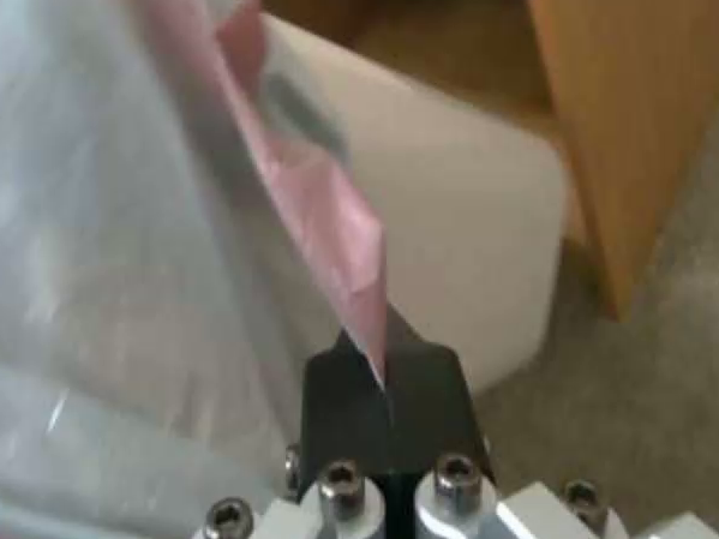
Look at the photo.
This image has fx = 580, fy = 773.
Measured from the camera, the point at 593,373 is 48.2 cm away.
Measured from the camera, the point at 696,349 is 45.2 cm away.
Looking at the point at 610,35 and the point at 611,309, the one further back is the point at 611,309.
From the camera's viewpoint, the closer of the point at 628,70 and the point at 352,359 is the point at 352,359.
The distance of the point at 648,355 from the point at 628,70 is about 16.7 cm.
